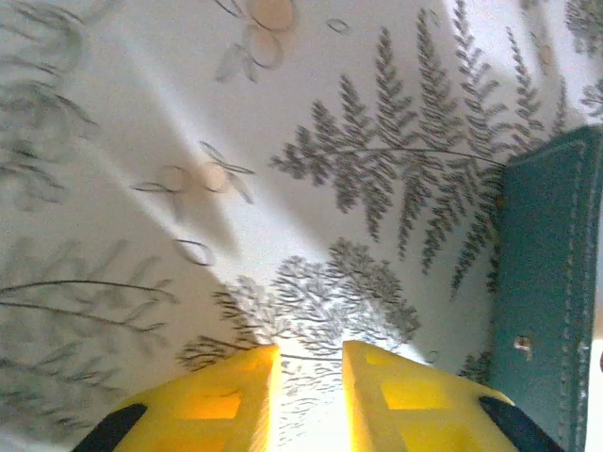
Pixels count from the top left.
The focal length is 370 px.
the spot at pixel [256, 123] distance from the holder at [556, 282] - 3.7 inches.
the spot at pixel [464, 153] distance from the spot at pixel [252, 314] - 3.6 inches.
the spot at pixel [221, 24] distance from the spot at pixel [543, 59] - 5.4 inches.
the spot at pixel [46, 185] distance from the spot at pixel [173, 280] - 1.2 inches.
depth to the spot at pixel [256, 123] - 3.5 inches.
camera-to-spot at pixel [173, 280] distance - 3.2 inches.
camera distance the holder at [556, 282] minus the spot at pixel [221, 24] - 0.8 inches.
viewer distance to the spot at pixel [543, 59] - 5.9 inches.
